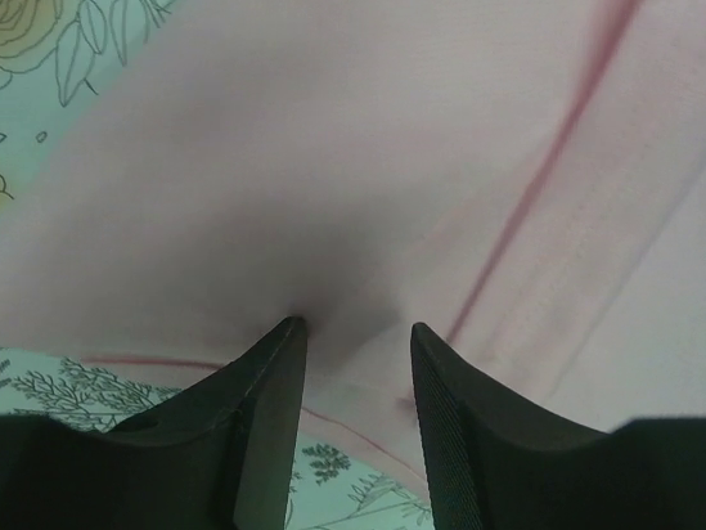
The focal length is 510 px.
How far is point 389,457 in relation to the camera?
0.651ft

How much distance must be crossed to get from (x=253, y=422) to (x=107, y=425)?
11.3 cm

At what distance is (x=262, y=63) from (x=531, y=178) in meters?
0.082

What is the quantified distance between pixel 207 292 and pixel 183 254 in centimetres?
1.4

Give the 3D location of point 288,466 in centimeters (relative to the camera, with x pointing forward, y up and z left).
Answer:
(12.0, -4.8, 1.5)

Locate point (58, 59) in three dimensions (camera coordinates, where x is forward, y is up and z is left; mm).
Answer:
(115, 47, 67)

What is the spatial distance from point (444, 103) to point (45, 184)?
0.104 metres

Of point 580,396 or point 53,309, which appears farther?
point 580,396

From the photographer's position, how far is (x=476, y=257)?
0.158 m

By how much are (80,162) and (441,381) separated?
0.331 ft

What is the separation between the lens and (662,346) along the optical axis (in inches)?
7.56

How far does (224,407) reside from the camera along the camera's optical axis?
0.082 m

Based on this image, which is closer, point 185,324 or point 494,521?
point 494,521

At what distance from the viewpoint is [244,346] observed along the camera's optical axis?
159mm

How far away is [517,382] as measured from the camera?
0.176 m

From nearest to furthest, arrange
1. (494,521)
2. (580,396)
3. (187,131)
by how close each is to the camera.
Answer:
(494,521) < (187,131) < (580,396)

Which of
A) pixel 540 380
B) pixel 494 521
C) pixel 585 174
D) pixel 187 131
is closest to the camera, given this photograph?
pixel 494 521

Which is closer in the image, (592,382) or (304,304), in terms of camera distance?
(304,304)

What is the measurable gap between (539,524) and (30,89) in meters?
0.133

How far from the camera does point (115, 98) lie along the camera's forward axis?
12.0 cm

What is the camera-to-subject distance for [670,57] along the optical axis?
0.132m

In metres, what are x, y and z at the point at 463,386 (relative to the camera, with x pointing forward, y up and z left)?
(0.092, -0.022, -0.020)

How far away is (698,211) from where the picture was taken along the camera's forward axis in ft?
0.535
